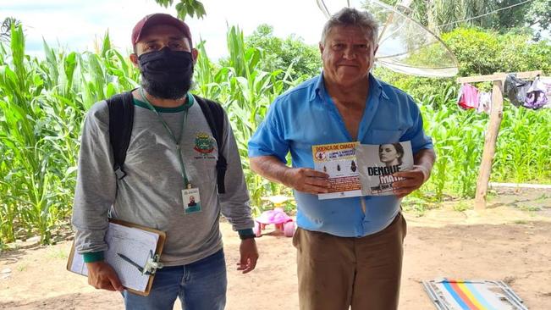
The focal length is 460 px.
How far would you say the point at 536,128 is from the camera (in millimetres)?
7461

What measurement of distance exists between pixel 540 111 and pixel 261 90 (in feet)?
19.0

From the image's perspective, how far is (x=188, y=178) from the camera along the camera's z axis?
1437mm

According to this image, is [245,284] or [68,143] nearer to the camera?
[245,284]

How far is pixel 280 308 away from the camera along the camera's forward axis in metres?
3.02

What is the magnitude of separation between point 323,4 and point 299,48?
1050 centimetres

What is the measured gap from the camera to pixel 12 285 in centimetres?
338

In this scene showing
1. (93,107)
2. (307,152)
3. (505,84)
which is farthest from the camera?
(505,84)

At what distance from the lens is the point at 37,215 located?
13.9ft

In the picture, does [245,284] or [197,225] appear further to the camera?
[245,284]

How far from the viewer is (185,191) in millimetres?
1425

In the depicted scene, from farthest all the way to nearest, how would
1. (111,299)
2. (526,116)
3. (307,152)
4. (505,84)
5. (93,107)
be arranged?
(526,116) → (505,84) → (111,299) → (307,152) → (93,107)

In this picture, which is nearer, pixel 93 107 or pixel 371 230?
pixel 93 107

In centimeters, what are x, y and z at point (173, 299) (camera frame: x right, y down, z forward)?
(-33, 47, 149)

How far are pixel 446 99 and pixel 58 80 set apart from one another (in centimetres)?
718

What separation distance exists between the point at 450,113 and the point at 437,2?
11.6m

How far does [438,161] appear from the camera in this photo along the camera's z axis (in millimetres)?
5953

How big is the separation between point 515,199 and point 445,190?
92cm

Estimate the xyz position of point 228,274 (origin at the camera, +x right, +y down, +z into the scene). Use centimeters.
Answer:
(-37, 94, 363)

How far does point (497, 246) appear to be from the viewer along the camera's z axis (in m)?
4.32

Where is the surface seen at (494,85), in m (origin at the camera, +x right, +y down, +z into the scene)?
(2.62, -0.83, 5.46)

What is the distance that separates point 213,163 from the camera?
5.00 ft

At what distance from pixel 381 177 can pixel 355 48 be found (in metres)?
0.49
